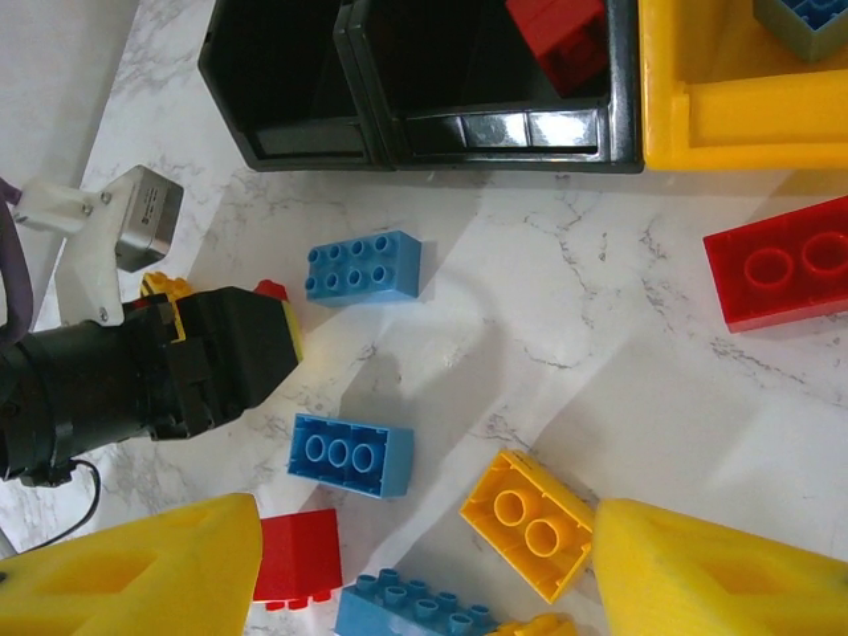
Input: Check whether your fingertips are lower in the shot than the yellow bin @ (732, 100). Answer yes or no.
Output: Yes.
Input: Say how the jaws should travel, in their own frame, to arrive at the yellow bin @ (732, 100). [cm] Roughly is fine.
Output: You'd move 10 cm to the right, 7 cm up and 11 cm forward.
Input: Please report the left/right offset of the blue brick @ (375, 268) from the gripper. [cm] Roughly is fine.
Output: Probably 3 cm to the left.
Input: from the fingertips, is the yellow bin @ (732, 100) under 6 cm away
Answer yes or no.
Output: no
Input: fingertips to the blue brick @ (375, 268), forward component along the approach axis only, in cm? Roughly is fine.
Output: Estimated 18 cm.
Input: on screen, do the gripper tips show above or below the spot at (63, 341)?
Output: In the photo, the gripper tips are below the spot at (63, 341).
